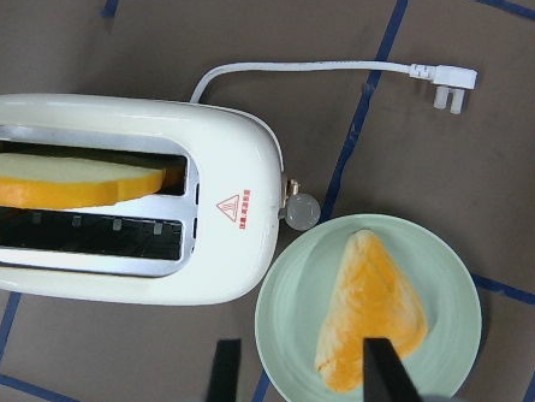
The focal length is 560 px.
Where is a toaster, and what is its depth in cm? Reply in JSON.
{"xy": [192, 242], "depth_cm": 35.3}
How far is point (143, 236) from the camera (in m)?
0.372
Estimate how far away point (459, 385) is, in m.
0.491
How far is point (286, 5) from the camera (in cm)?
49.1
